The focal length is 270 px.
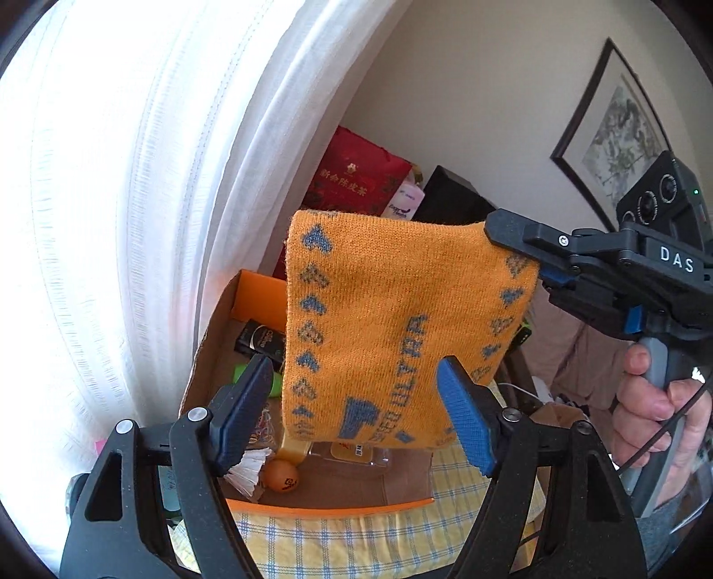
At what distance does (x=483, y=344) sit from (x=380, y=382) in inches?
2.20

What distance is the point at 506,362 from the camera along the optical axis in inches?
31.49

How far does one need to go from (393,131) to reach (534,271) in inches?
38.49

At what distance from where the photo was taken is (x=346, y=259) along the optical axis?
0.112m

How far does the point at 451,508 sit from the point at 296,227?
424 millimetres

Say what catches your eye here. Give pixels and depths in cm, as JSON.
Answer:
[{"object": "orange knit sock", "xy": [401, 321], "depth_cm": 12.5}, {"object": "orange ball", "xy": [283, 477], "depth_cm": 22.5}]

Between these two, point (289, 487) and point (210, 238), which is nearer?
point (289, 487)

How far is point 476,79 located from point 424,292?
3.747 ft

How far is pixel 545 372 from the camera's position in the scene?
1.052 meters

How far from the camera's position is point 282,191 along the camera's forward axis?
0.310m

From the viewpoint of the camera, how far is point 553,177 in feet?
3.167

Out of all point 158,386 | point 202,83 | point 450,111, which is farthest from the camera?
point 450,111

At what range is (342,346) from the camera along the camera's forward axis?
5.09 inches

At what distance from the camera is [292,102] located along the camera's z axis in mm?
215

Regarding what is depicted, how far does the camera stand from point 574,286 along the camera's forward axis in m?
0.125

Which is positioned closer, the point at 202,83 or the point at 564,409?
the point at 202,83

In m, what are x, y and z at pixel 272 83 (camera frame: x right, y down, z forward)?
(-0.073, -0.183, 0.190)

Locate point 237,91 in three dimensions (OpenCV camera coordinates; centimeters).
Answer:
(-9.5, -16.2, 16.9)
